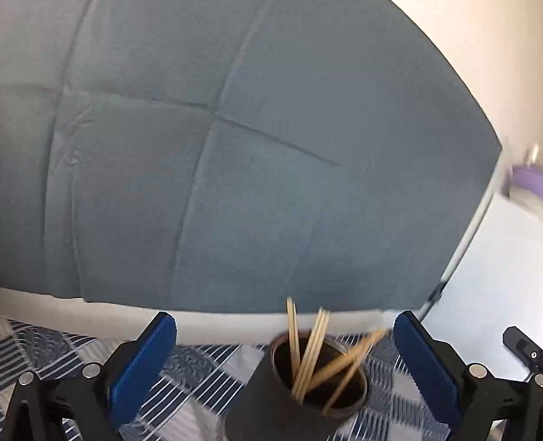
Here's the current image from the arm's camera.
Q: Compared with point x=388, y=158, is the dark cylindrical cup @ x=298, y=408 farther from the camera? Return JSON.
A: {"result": false}
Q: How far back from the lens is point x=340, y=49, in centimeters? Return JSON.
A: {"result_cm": 31.2}
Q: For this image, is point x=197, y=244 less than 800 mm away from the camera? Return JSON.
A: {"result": true}
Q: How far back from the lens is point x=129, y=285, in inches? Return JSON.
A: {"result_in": 13.9}
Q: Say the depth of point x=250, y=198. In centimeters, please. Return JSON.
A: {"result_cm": 36.6}
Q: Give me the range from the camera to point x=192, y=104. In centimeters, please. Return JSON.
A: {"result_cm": 28.4}
